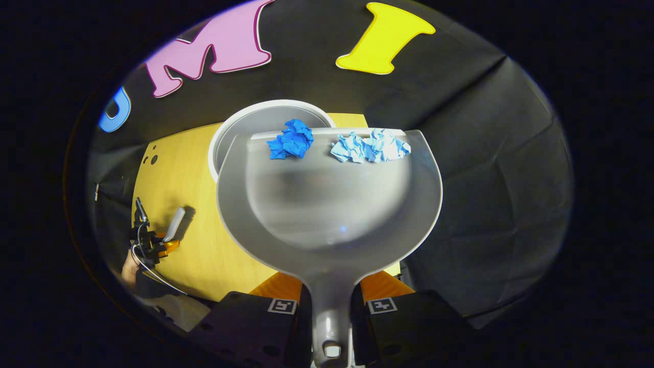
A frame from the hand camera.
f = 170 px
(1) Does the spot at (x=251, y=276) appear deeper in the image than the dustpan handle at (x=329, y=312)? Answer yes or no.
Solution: Yes
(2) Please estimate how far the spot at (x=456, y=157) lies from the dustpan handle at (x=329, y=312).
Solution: 738 mm
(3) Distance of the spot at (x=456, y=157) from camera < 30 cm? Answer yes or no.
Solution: No
